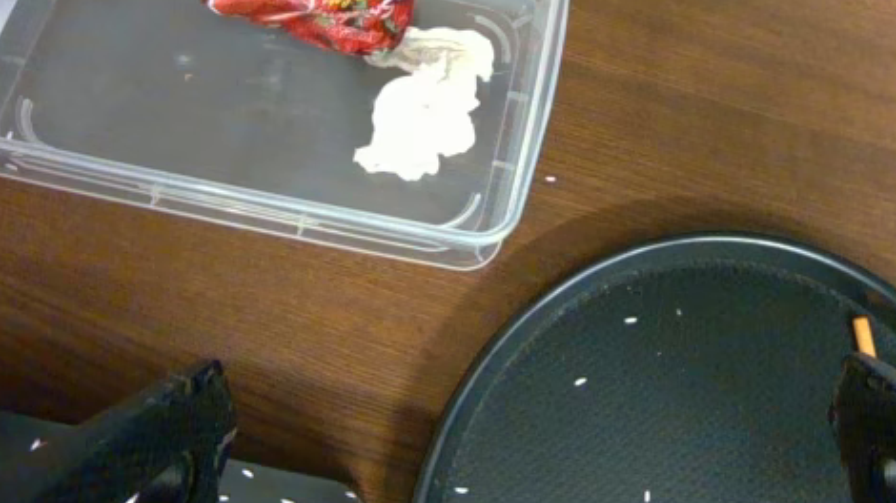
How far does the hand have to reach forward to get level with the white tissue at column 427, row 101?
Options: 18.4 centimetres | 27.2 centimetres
27.2 centimetres
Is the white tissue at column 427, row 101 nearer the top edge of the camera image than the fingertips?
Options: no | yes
yes
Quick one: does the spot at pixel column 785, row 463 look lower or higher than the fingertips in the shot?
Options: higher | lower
lower
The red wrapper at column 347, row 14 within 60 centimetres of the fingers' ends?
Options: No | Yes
Yes
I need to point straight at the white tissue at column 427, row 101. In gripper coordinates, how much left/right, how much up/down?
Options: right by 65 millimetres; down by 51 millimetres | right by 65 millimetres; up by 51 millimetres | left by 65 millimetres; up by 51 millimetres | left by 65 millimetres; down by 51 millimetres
left by 65 millimetres; down by 51 millimetres
